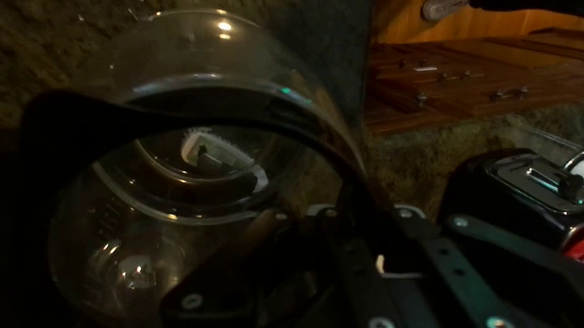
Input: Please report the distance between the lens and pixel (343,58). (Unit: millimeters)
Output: 409
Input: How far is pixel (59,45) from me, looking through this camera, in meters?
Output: 0.306
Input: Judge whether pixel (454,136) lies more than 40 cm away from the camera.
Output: yes
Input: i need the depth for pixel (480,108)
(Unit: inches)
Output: 25.2
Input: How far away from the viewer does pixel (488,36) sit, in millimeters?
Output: 1469
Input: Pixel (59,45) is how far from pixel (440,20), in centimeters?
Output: 141.5
